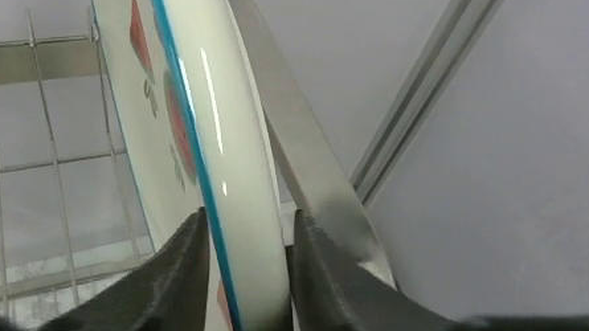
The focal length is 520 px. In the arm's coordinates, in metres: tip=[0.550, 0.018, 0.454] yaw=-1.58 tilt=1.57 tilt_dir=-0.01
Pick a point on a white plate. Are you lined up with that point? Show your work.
White plate: pixel (189, 113)
Going straight down, the gripper lands at: (250, 227)
Gap right in the picture ≈ -0.020 m
Gap up in the picture ≈ -0.001 m
Picture right, in the arm's axes = (cos(yaw), sin(yaw)) = (cos(-1.58), sin(-1.58)) = (-0.009, -1.000)
Picture up, in the arm's axes = (-sin(yaw), cos(yaw)) = (1.000, -0.009)
Move = gap right × picture right + gap up × picture up = -0.020 × (-0.009, -1.000) + (-0.001) × (1.000, -0.009) = (-0.001, 0.020) m
New position = tip + move = (0.550, 0.018) + (-0.001, 0.020) = (0.549, 0.038) m
Length of the move = √((-0.001)² + 0.020²) = 0.02002 m
Lined up (within 0.02 m)? 0.02002 ≥ 0.02, so no
